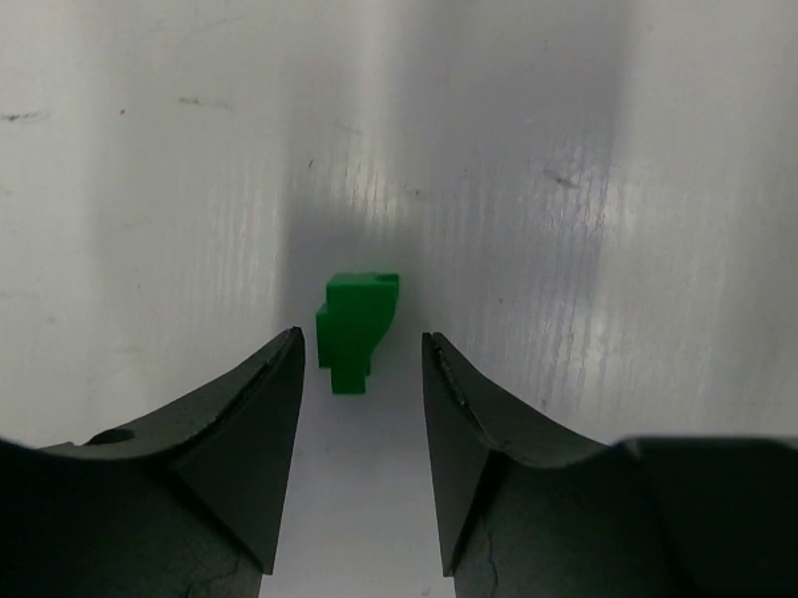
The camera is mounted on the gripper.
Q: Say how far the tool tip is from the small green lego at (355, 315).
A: 1.3 cm
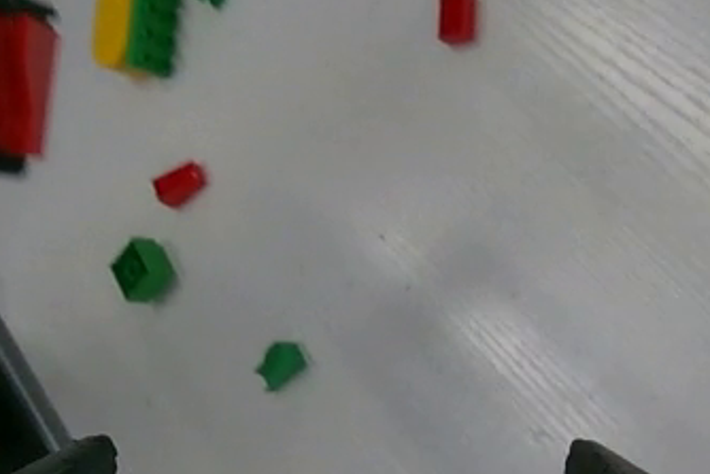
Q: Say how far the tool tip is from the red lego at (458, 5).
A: 34.4 cm
